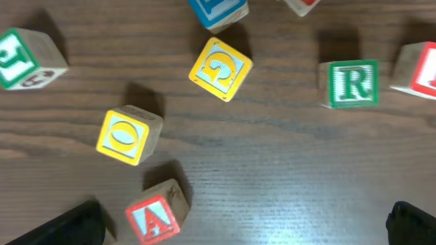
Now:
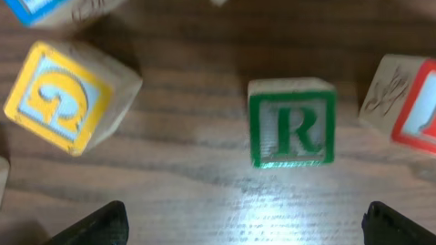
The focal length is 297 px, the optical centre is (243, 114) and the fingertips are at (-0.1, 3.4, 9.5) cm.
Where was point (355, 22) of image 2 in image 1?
[385, 25]
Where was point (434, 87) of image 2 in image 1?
[434, 57]
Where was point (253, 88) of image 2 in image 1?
[325, 64]
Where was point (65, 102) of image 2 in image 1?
[223, 69]
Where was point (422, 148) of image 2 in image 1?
[430, 95]
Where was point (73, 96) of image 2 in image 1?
[228, 66]
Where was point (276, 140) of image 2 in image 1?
[343, 90]
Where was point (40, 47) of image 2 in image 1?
[213, 40]
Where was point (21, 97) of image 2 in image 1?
[198, 68]
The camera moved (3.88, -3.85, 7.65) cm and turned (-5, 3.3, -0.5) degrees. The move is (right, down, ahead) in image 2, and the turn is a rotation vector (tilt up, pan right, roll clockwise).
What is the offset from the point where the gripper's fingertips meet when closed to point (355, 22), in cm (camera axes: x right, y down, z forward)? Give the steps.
In image 1: (385, 25)
Lens distortion: small
With the camera's turn undone = (385, 25) rotated by (5, -3.3, 0.5) degrees = (369, 0)
Parallax in y = 0 - 22 = -22 px
Pixels from centre = 0 - 114 = -114 px
Depth = (focal length * move down - pixels from centre * move ahead) / parallax = (297 * (-3.85) - (-114) * 7.65) / (-22) = (-1143.45 - (-872.1)) / (-22) = -271.35 / (-22) = 12.3 cm
Right of the camera = (x - centre x) * depth / focal length = (355 - 243) * 12.3 / 297 = 4.6 cm
Down from the camera = (y - centre y) * depth / focal length = (22 - 114) * 12.3 / 297 = -3.8 cm
Offset = (right, down, depth) - fingertips = (4.6, -3.8, 12.3) - (-0.1, 3.4, 9.5) = (4.7, -7.2, 2.8) cm
Would the fingertips close on that exact spot? no
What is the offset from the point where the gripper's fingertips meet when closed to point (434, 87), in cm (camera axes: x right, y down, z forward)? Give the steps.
In image 1: (434, 57)
Lens distortion: small
With the camera's turn undone = (434, 57) rotated by (5, -3.3, 0.5) degrees = (415, 34)
Parallax in y = 34 - 87 = -53 px
Pixels from centre = 34 - 114 = -80 px
Depth = (focal length * move down - pixels from centre * move ahead) / parallax = (297 * (-3.85) - (-80) * 7.65) / (-53) = (-1143.45 - (-612)) / (-53) = -531.45 / (-53) = 10.0 cm
Right of the camera = (x - centre x) * depth / focal length = (434 - 243) * 10.0 / 297 = 6.4 cm
Down from the camera = (y - centre y) * depth / focal length = (87 - 114) * 10.0 / 297 = -0.9 cm
Offset = (right, down, depth) - fingertips = (6.4, -0.9, 10.0) - (-0.1, 3.4, 9.5) = (6.5, -4.3, 0.5) cm
Would the fingertips close on that exact spot? no
